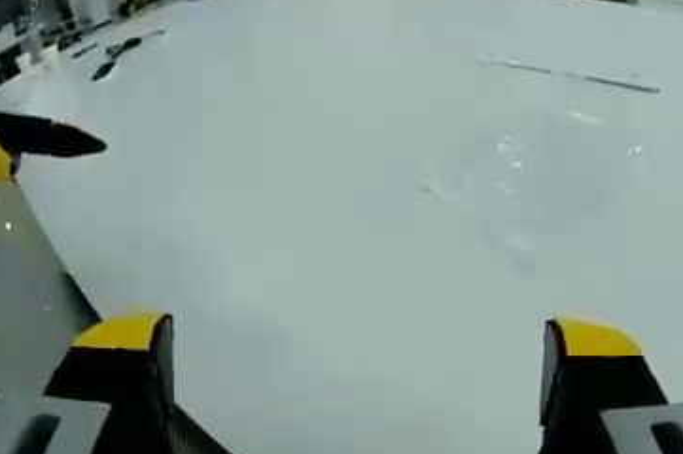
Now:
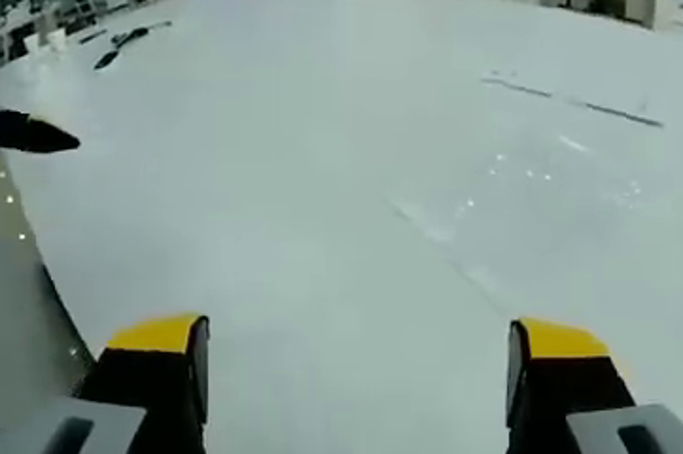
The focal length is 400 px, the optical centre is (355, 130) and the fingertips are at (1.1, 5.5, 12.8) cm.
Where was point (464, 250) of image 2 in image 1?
[483, 222]
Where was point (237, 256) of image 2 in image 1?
[260, 244]
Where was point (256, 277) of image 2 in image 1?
[280, 262]
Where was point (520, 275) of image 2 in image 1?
[538, 243]
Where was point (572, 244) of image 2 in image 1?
[585, 208]
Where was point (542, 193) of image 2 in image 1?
[551, 163]
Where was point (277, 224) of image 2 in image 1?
[296, 210]
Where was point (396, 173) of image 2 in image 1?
[408, 154]
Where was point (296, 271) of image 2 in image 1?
[319, 254]
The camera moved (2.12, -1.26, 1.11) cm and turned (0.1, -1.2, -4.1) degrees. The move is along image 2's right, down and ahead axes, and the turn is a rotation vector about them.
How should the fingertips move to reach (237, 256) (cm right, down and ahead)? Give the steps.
Match in image 1: (260, 244)
Lens distortion: too large to triangulate
Depth by eye ≈ 29.8 cm
Right of the camera ≈ -9.4 cm
Down from the camera ≈ 10.0 cm
From the fingertips = (right, down, depth) − fingertips = (-9.4, 10.0, 29.8) − (1.1, 5.5, 12.8) = (-10.5, 4.5, 17.0) cm
Is that point where the fingertips would close? no
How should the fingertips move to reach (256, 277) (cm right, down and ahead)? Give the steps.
Match in image 1: (280, 262)
Lens distortion: too large to triangulate
Depth by eye ≈ 27.8 cm
Right of the camera ≈ -7.4 cm
Down from the camera ≈ 10.9 cm
From the fingertips = (right, down, depth) − fingertips = (-7.4, 10.9, 27.8) − (1.1, 5.5, 12.8) = (-8.5, 5.4, 15.0) cm
Is that point where the fingertips would close? no
